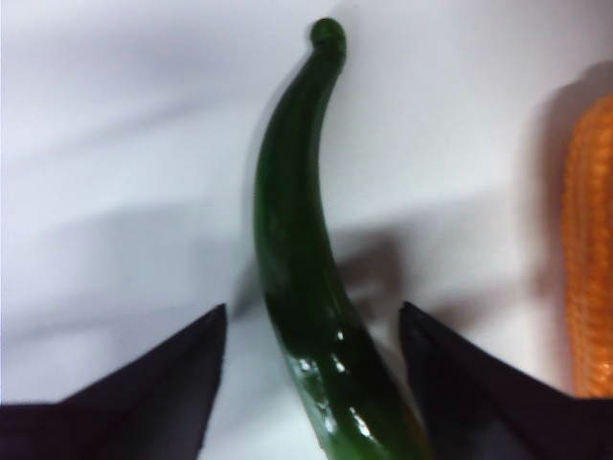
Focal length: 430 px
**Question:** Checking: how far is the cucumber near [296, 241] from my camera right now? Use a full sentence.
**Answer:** The cucumber near [296, 241] lies at roughly 11.6 centimetres from the camera.

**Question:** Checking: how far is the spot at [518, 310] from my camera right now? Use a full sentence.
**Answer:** The spot at [518, 310] lies at roughly 15.1 centimetres from the camera.

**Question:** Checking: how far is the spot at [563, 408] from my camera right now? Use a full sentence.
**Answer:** The spot at [563, 408] lies at roughly 6.2 centimetres from the camera.

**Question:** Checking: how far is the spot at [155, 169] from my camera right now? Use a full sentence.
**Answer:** The spot at [155, 169] lies at roughly 14.4 centimetres from the camera.

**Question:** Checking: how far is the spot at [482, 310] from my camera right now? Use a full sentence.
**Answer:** The spot at [482, 310] lies at roughly 15.0 centimetres from the camera.

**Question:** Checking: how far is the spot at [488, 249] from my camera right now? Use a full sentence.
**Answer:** The spot at [488, 249] lies at roughly 15.2 centimetres from the camera.

